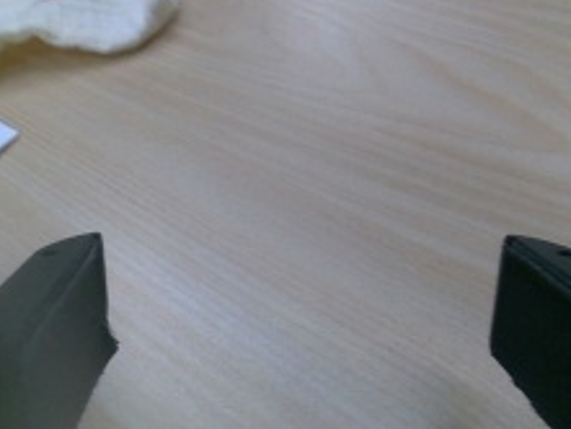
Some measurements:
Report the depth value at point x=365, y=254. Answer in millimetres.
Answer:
149
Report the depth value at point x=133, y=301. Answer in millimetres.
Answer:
146
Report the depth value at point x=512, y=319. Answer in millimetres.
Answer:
93
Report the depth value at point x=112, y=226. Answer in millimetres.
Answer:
161
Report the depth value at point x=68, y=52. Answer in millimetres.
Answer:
214
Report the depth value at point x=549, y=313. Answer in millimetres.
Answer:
83
